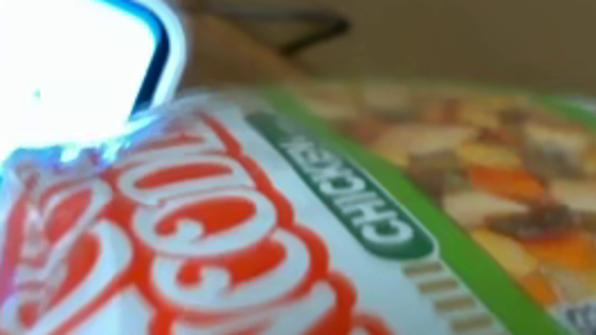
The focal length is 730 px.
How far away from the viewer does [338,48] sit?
424 millimetres

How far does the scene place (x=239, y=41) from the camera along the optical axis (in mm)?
403

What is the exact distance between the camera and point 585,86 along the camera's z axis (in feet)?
1.203

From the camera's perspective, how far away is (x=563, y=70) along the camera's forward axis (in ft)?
1.193

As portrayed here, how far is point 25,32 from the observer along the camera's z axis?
265 mm

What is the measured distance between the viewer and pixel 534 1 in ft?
1.100

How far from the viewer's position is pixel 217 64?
391 millimetres
